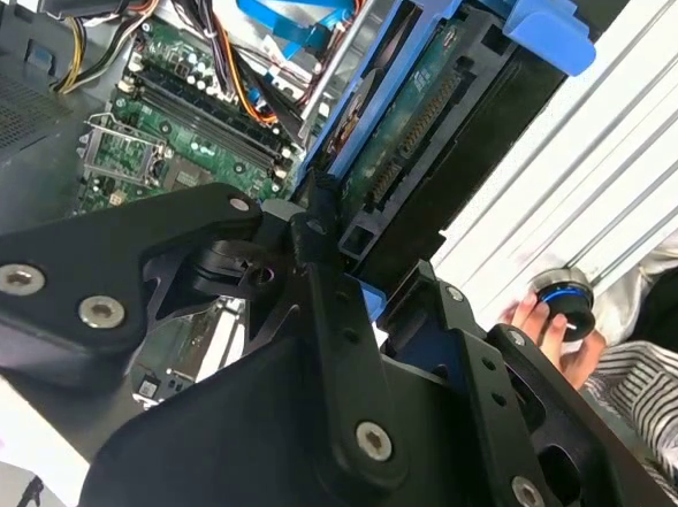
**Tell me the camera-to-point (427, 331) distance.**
11.6 centimetres from the camera.

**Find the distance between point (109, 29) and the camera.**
37.2 centimetres, roughly.

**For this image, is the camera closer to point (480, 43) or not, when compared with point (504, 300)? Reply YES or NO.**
YES

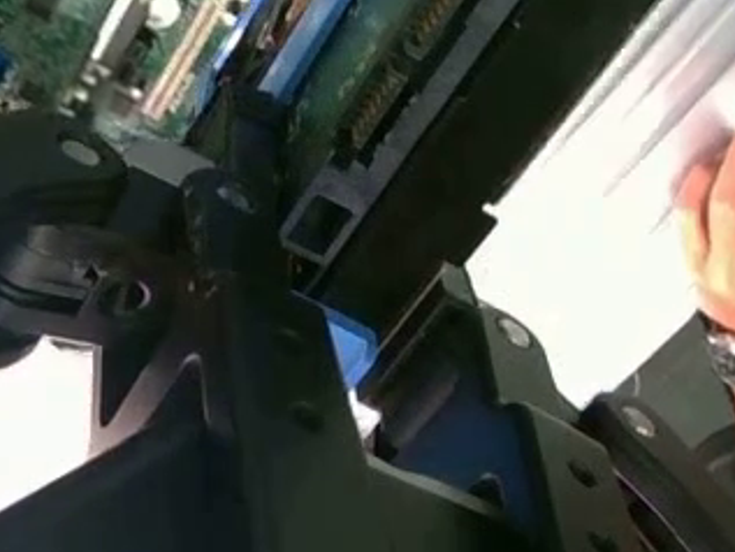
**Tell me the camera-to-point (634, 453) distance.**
11.7 centimetres from the camera.

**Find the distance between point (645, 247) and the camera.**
53.5 centimetres, roughly.

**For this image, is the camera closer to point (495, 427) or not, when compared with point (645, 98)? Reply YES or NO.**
YES

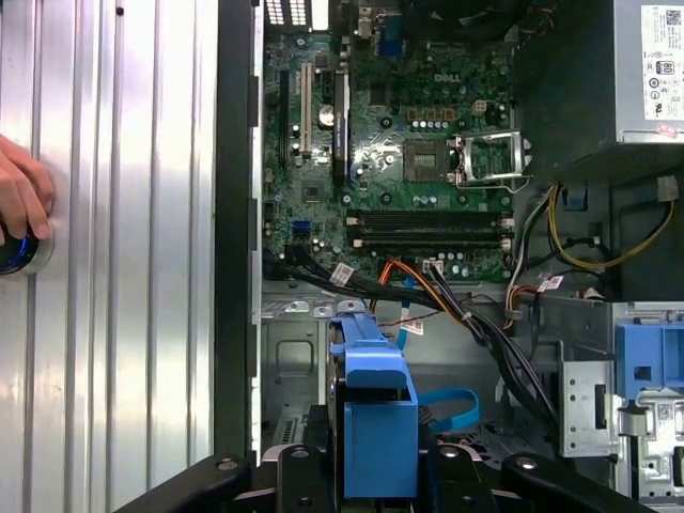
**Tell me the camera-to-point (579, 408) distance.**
26.7 centimetres from the camera.

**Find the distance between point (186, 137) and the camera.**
42.9 centimetres, roughly.

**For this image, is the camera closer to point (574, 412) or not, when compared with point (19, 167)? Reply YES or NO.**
YES

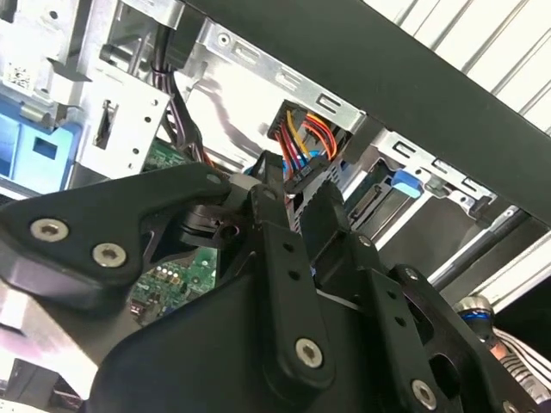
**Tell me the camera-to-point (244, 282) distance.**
8.1 centimetres from the camera.

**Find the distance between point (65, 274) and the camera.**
6.0 centimetres, roughly.

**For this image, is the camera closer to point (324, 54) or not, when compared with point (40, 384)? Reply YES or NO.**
YES

